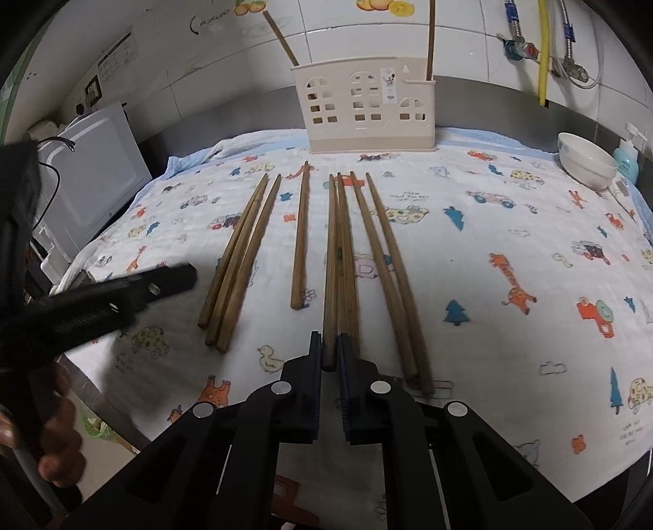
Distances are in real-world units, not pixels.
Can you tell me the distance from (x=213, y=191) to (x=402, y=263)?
11.52 inches

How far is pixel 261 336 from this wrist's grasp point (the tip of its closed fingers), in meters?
0.04

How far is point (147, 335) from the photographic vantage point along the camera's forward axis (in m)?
0.16

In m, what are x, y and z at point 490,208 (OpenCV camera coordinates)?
(0.158, -0.066, 0.198)

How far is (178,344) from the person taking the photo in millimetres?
153

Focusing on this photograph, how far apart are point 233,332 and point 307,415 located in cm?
10.4

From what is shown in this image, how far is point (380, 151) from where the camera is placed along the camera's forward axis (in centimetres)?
32.2

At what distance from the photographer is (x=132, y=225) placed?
0.33 m

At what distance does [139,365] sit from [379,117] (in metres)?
0.39

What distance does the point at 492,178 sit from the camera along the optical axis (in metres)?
0.24

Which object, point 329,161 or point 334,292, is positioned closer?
point 334,292

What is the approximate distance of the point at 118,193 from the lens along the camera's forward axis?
0.39 metres

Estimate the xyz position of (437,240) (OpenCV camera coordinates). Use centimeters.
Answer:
(8.6, -2.8, 18.0)

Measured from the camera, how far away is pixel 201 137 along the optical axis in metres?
0.45

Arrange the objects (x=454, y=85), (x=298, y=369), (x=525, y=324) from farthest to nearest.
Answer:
1. (x=454, y=85)
2. (x=525, y=324)
3. (x=298, y=369)

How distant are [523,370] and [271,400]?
0.13 m

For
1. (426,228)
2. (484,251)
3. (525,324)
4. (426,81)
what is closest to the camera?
(525,324)

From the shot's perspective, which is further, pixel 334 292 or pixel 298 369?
pixel 334 292

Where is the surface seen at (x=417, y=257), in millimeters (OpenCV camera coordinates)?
(66, -14, 172)

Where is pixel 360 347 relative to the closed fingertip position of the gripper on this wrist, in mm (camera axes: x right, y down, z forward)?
(18, 2, 4)

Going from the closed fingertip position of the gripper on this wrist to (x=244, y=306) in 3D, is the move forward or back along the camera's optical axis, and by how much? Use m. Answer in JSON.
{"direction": "forward", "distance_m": 0.039}

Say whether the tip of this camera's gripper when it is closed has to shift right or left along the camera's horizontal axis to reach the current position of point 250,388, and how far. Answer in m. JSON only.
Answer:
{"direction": "left", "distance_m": 0.043}

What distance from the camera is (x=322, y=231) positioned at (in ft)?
0.69

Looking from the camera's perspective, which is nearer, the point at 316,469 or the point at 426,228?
the point at 316,469

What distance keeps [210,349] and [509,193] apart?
1.044 ft

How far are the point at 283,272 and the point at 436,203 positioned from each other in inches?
6.02

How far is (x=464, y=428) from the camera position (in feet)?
0.17
